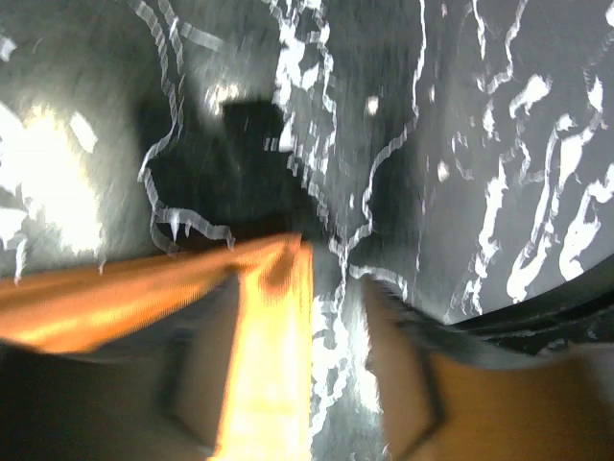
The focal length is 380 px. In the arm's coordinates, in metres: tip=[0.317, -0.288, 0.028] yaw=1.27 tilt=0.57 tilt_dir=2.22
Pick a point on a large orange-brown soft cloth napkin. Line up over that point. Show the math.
Large orange-brown soft cloth napkin: pixel (75, 309)
Spot straight below the gripper: (295, 270)
Error right in the image ~ -0.082 m
Error up in the image ~ -0.002 m
Image right, in the arm's axes = (cos(yaw), sin(yaw)) = (cos(1.27), sin(1.27)) = (0.296, 0.955)
Image up, in the arm's axes = (-sin(yaw), cos(yaw)) = (-0.955, 0.296)
Move = error right * image right + error up * image up = -0.082 * (0.296, 0.955) + (-0.002) * (-0.955, 0.296) = (-0.022, -0.079) m
Goal = tip + move = (0.317, -0.288) + (-0.022, -0.079) = (0.295, -0.367) m
Length of the move = sqrt((-0.022)**2 + (-0.079)**2) = 0.082 m
Lined up before the move (within 0.02 m)? 0.082 >= 0.02, so no
